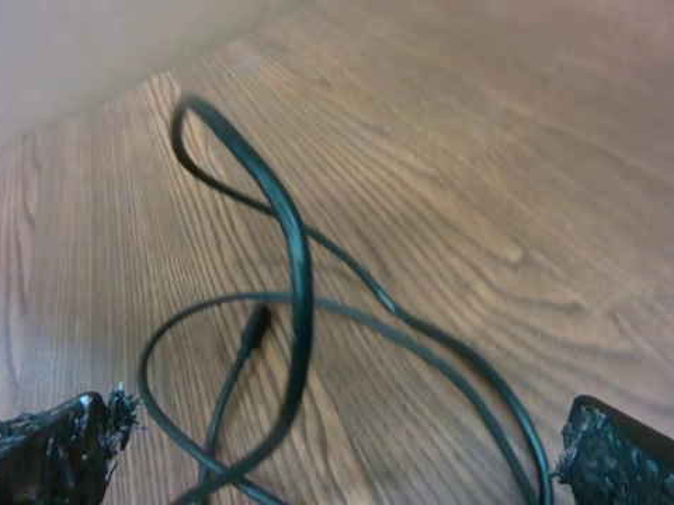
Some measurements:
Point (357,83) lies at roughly 16 in from the camera.
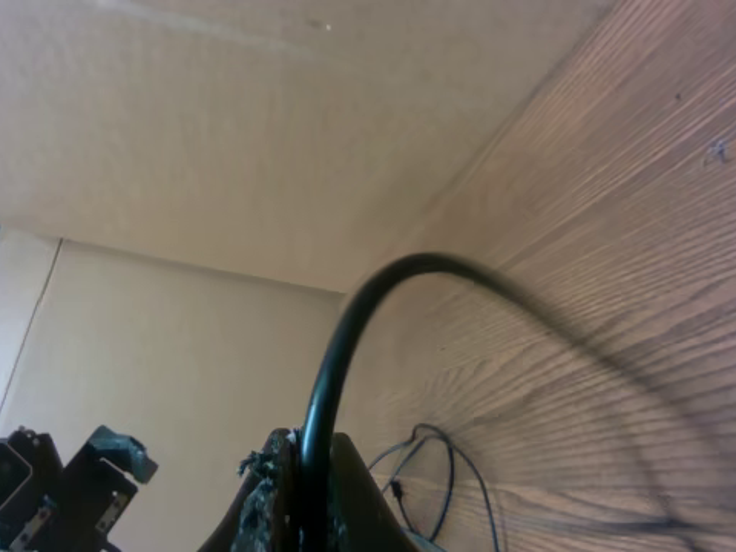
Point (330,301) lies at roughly 48 in from the camera.
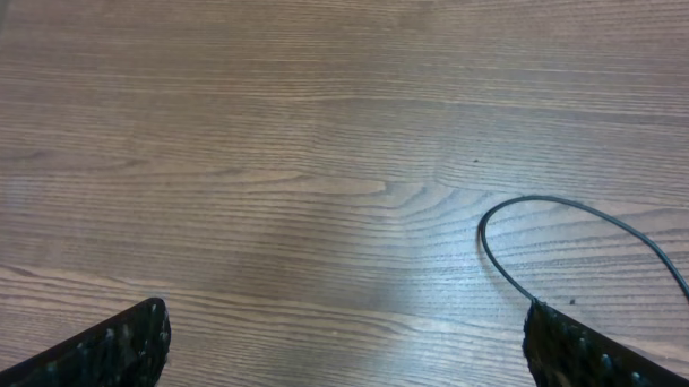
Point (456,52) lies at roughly 15 in from the camera.
